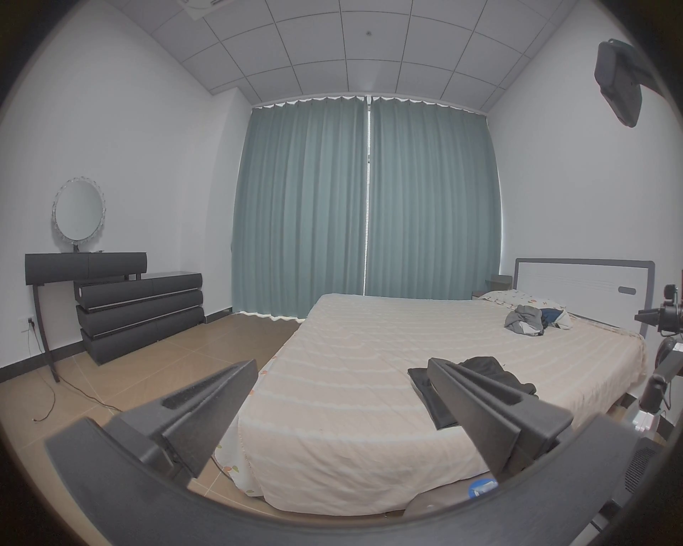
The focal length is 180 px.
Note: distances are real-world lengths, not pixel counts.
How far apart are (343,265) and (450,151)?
1922mm

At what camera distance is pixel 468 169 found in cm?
177.9

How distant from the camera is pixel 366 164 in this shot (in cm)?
189.8

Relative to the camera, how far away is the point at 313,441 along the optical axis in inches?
10.34

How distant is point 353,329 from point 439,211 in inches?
69.52

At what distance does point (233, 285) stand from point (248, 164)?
159.0cm

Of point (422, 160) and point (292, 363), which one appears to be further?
point (422, 160)

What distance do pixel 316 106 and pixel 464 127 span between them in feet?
6.432

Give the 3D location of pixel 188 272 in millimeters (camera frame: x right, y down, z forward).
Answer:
(-1650, -14, 1664)

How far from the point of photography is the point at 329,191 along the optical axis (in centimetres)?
196.5

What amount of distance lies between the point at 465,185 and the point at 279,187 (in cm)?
222.9

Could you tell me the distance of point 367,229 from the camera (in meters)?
1.955

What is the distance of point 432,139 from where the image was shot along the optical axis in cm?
180.3

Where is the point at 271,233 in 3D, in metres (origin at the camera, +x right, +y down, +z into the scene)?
(-0.810, -0.470, 2.063)

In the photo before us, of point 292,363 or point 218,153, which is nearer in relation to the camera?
point 292,363

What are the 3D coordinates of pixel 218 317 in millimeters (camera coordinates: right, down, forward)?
(-1424, 512, 1886)

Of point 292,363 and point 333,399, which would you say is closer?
point 333,399

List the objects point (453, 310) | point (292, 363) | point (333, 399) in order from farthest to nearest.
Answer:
point (453, 310)
point (292, 363)
point (333, 399)

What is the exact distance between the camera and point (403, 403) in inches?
13.99

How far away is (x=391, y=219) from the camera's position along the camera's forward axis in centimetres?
192.8

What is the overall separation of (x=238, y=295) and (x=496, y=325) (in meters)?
2.549

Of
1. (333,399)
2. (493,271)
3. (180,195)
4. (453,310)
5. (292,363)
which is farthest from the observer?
(493,271)

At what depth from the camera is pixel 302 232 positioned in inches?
79.61
